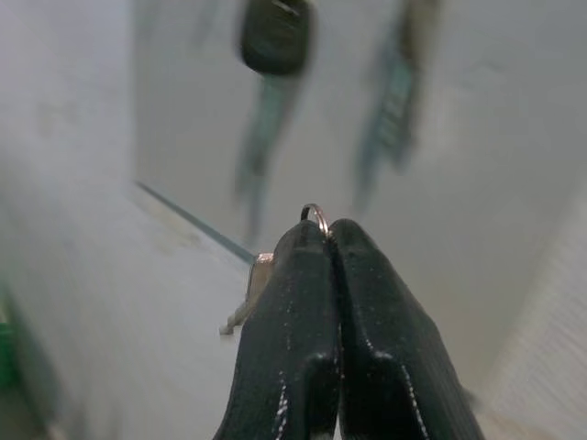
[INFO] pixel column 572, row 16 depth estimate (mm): 95
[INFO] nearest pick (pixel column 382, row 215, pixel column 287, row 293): pixel column 287, row 293
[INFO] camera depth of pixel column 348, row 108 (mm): 144
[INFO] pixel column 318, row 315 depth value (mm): 61
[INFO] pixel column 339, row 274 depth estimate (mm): 73
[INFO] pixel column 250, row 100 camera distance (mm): 179
